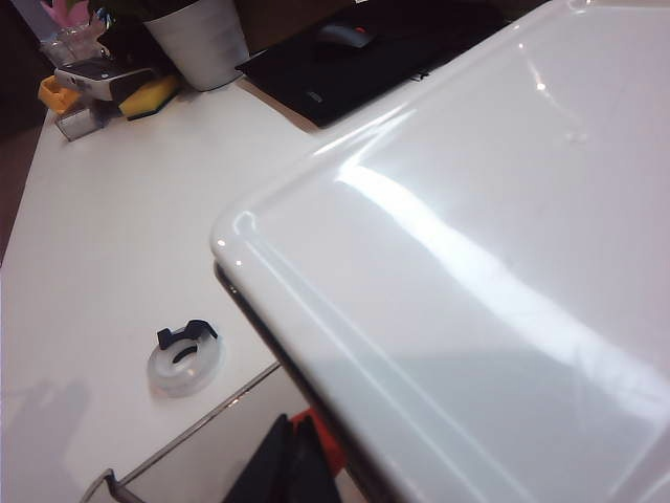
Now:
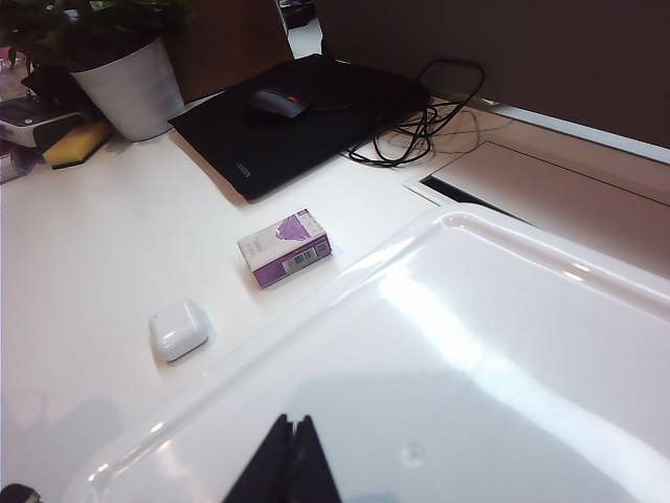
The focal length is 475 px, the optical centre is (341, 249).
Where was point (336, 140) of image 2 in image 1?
[408, 63]
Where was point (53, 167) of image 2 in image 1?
[129, 118]
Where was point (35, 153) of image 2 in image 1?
[110, 109]
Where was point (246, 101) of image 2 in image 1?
[311, 41]
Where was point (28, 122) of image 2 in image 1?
[105, 76]
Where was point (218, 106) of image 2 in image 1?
[284, 49]
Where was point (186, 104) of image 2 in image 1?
[251, 54]
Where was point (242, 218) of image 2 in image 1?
[315, 141]
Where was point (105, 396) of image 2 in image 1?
[197, 291]
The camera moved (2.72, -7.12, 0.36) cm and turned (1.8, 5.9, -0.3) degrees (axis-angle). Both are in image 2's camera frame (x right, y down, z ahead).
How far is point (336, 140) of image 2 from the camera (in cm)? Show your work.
In image 1: (408, 63)
Lens distortion: small
With the camera's turn undone = (408, 63) rotated by (-1.8, -5.9, 0.3) degrees = (359, 82)
Shift in y = 82 - 140 = -58 px
Pixels from centre = 82 - 249 = -167 px
Depth = (focal length · move down - pixels from centre · move ahead) / shift = (475 · (-7.12) - (-167) · 0.36) / (-58) = (-3382 - (-60.12)) / (-58) = -3321.88 / (-58) = 57.3 cm
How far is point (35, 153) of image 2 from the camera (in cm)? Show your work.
In image 1: (110, 109)
Lens distortion: small
With the camera's turn undone = (110, 109) rotated by (-1.8, -5.9, 0.3) degrees = (49, 116)
Shift in y = 116 - 153 = -37 px
Pixels from centre = 116 - 249 = -133 px
Depth = (focal length · move down - pixels from centre · move ahead) / shift = (475 · (-7.12) - (-133) · 0.36) / (-37) = (-3382 - (-47.88)) / (-37) = -3334.12 / (-37) = 90.1 cm
